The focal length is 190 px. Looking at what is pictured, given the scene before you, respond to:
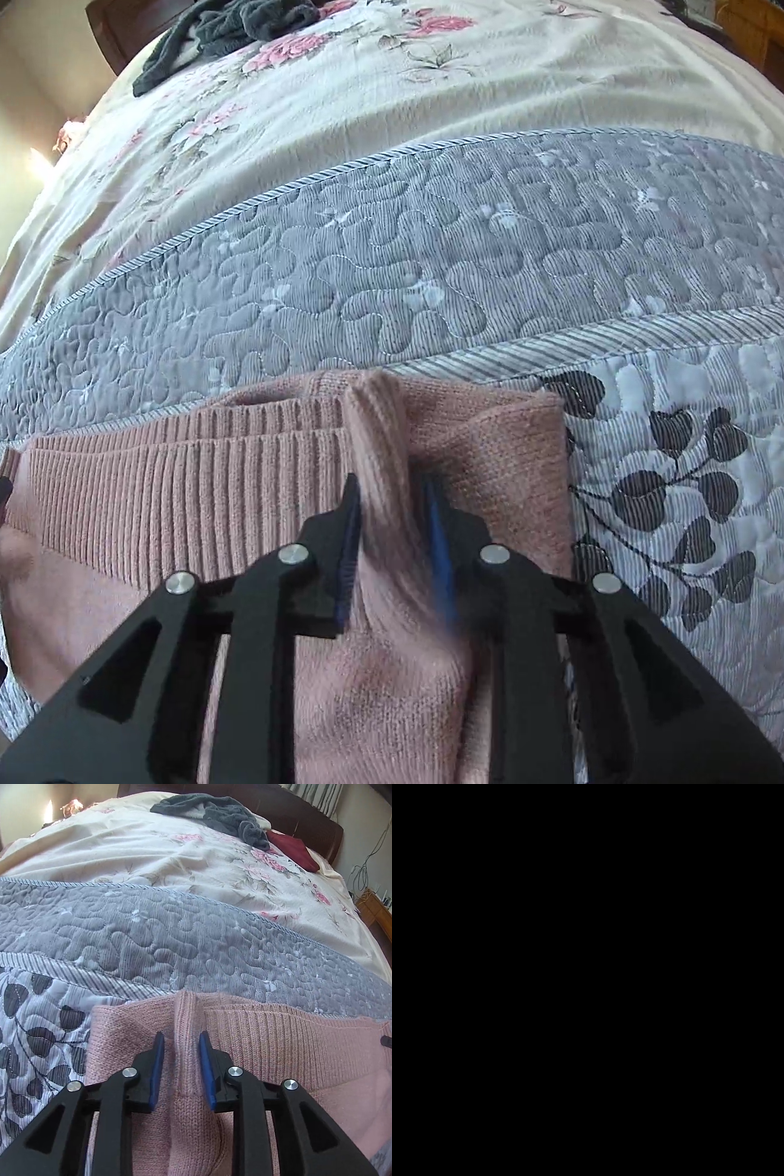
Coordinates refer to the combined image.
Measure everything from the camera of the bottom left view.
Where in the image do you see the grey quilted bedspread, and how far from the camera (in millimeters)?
[151,941], 173 millimeters

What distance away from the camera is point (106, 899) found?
0.180m

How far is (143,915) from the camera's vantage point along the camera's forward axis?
0.178 metres

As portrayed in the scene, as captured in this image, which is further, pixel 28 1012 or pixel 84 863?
pixel 84 863

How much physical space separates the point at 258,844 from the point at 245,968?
66.9 cm

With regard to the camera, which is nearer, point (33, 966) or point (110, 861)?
point (33, 966)

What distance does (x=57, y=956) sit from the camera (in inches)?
4.92

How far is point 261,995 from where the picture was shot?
0.210m

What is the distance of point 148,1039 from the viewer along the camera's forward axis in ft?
0.371

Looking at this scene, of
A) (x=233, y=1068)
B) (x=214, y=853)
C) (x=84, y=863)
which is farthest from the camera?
(x=214, y=853)

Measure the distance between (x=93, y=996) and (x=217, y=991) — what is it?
119 millimetres

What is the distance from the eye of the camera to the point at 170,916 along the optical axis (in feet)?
0.640

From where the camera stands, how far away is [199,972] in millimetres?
189

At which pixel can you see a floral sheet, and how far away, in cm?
(181,859), 28.7 cm

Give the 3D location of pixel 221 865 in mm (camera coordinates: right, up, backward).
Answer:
(64, 270, -372)

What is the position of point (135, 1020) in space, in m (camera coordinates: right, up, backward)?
(-0.040, -0.026, -0.114)

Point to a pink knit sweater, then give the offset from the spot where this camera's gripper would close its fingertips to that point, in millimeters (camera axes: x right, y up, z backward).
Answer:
(287, 1055), offset (91, -23, -9)

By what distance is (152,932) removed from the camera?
177mm

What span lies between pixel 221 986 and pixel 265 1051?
8.3cm

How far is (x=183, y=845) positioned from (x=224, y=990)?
372 mm
